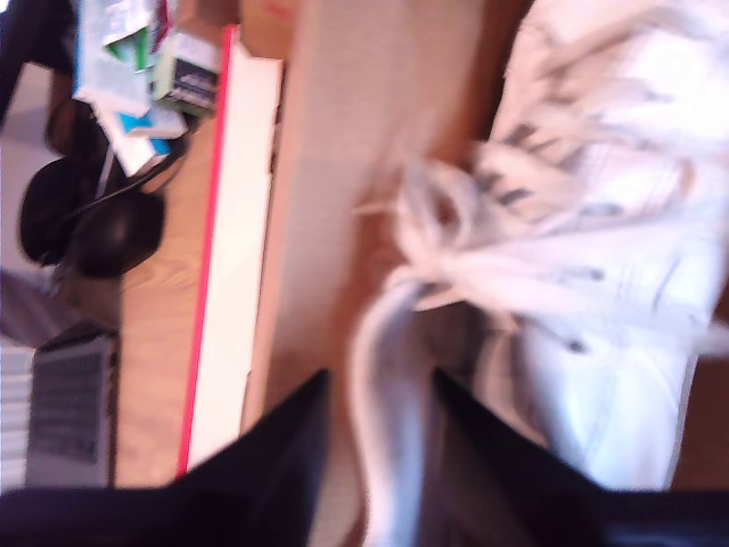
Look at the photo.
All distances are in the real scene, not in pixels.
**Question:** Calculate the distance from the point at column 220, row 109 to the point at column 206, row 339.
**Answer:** 6.3 inches

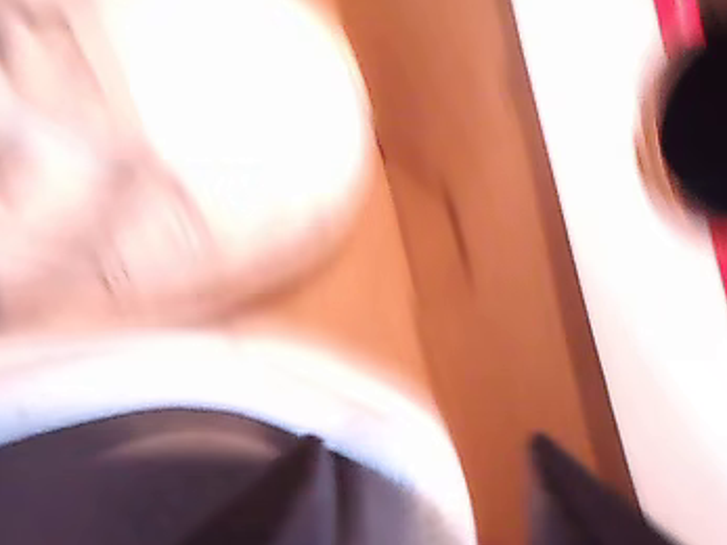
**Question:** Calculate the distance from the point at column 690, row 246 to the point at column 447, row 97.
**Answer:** 3.0 inches

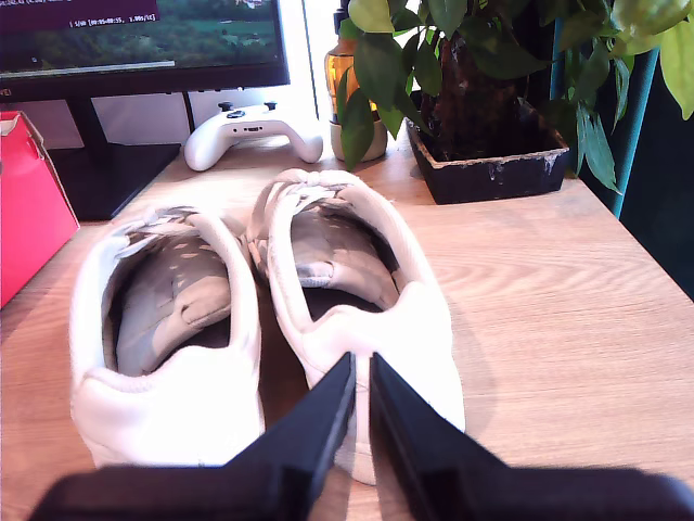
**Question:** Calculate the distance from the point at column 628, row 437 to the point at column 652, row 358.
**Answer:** 2.5 inches

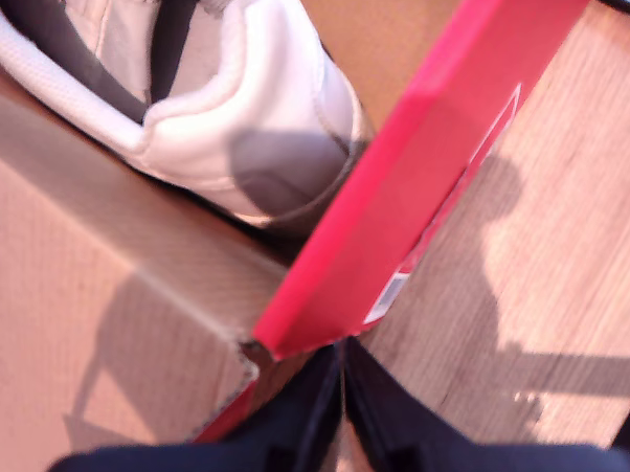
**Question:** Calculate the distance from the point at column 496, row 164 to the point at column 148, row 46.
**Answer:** 5.5 inches

